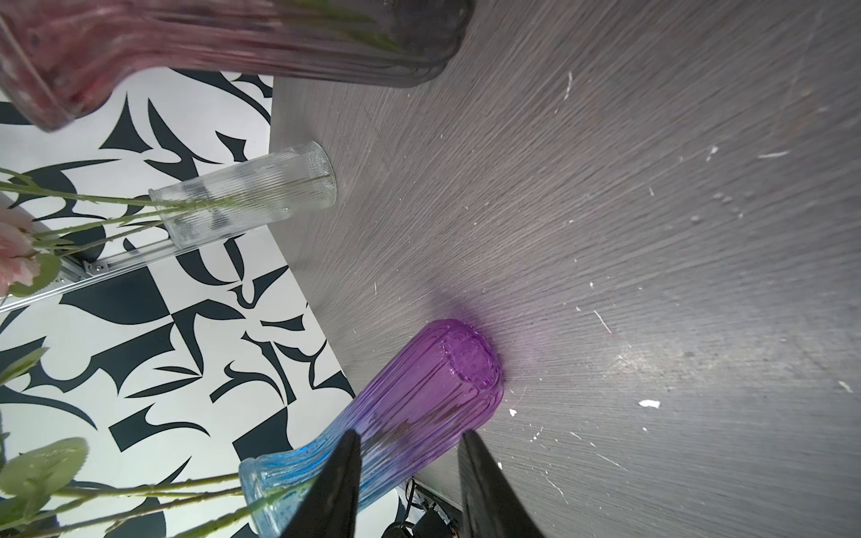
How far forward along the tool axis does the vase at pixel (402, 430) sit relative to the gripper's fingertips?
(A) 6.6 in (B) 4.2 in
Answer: B
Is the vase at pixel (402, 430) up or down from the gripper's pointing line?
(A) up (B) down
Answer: B
